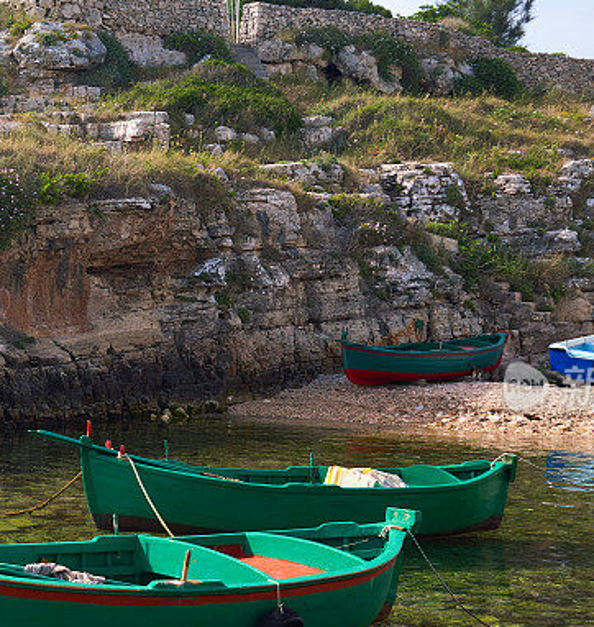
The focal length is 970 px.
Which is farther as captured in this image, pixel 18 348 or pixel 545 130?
pixel 545 130

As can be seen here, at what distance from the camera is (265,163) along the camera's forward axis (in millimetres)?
30499

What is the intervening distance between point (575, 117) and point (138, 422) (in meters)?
26.5

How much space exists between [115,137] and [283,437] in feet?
40.6

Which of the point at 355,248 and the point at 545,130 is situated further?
the point at 545,130

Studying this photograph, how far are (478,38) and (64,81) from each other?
2083cm

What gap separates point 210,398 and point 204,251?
3783 millimetres

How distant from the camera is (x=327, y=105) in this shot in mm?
36463

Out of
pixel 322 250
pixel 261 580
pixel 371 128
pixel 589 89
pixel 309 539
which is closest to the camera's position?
pixel 261 580

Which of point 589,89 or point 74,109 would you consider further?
point 589,89

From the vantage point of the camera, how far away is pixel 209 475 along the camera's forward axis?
11666 mm

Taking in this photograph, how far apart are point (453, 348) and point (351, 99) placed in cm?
1433

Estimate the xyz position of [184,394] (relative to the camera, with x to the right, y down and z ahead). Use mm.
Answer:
(-2778, 2009, 23654)

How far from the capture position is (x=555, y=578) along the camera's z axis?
423 inches

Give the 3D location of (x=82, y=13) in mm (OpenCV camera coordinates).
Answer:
(-8140, -11293, 37093)

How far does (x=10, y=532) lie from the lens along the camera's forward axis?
11918 millimetres

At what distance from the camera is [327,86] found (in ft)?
128

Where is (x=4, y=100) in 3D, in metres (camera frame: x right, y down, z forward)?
(-9.38, -6.77, 30.95)

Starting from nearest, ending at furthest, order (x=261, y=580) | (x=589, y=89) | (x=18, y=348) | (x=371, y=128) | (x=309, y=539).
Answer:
1. (x=261, y=580)
2. (x=309, y=539)
3. (x=18, y=348)
4. (x=371, y=128)
5. (x=589, y=89)

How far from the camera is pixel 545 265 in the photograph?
100 feet

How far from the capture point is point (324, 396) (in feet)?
81.1

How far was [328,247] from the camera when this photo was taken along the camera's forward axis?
89.3ft

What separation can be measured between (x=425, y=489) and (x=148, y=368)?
12883 millimetres
